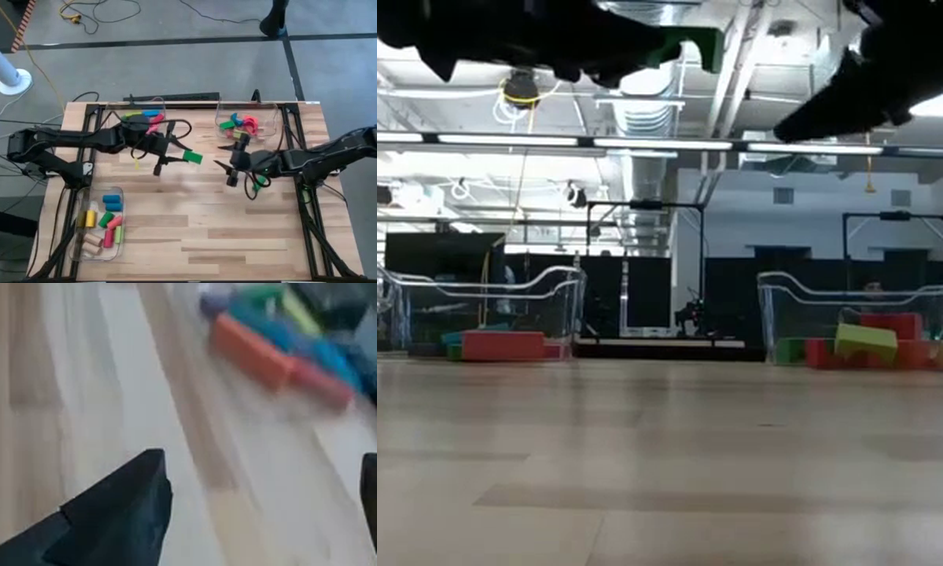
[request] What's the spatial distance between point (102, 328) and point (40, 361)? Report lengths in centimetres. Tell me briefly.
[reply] 8.1 cm or so.
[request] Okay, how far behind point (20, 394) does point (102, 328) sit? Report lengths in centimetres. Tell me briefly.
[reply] Roughly 8.6 cm farther from the camera.
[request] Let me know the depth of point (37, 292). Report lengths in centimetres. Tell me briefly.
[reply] About 47.3 cm from the camera.
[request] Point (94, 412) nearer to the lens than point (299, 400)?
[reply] Yes.
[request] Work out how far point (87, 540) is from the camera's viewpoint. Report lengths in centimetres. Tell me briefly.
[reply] 6.9 cm or so.
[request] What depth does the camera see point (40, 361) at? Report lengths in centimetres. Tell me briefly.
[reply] That's 40.9 cm.
